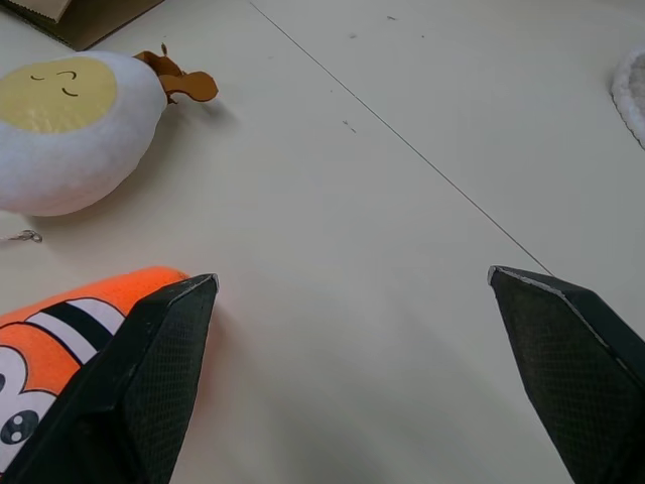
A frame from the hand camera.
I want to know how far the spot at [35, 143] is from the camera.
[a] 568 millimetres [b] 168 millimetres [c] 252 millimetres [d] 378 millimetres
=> [b] 168 millimetres
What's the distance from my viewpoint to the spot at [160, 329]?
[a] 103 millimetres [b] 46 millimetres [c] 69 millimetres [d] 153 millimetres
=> [c] 69 millimetres
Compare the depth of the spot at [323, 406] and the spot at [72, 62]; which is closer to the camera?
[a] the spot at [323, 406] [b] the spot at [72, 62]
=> [a] the spot at [323, 406]
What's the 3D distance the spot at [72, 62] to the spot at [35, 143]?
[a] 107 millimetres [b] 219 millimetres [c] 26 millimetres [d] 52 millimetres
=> [d] 52 millimetres
